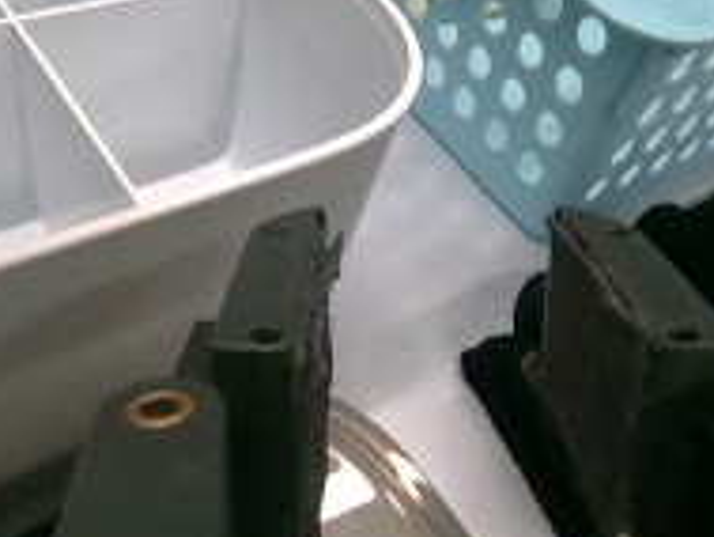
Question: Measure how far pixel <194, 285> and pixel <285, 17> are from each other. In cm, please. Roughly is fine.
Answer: Looks like 8 cm.

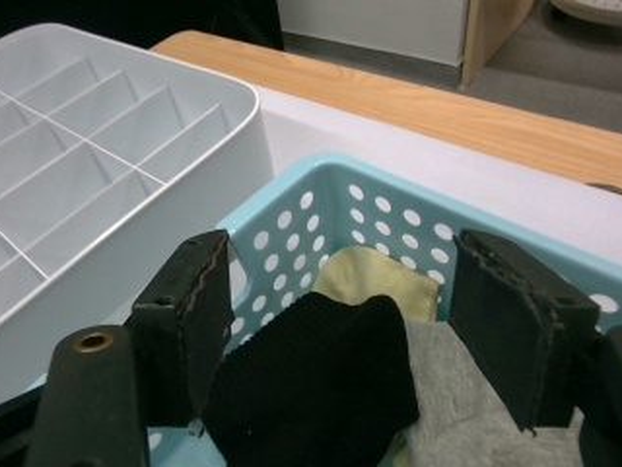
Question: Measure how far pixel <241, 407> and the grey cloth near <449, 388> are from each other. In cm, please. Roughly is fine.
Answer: Looks like 8 cm.

